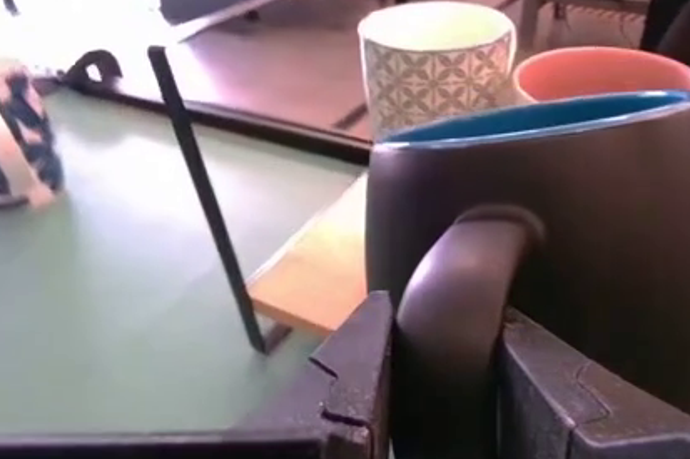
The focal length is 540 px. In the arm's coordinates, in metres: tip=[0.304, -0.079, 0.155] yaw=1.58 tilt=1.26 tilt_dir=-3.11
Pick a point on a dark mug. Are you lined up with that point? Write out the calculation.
Dark mug: pixel (578, 249)
Where the gripper would land if lowered vertically: (448, 324)
Gap right in the image ≈ 0.026 m
Gap up in the image ≈ 0.007 m
Image right, in the arm's axes = (cos(yaw), sin(yaw)) = (cos(1.58), sin(1.58)) = (-0.009, 1.000)
Image up, in the arm's axes = (-sin(yaw), cos(yaw)) = (-1.000, -0.009)
Move = gap right × image right + gap up × image up = 0.026 × (-0.009, 1.000) + 0.007 × (-1.000, -0.009) = (-0.007, 0.026) m
Target = tip + move = (0.304, -0.079) + (-0.007, 0.026) = (0.297, -0.053) m
Distance to move = √((-0.007)² + 0.026²) = 0.027 m
Lined up (within 0.02 m)? 0.027 ≥ 0.02, so no
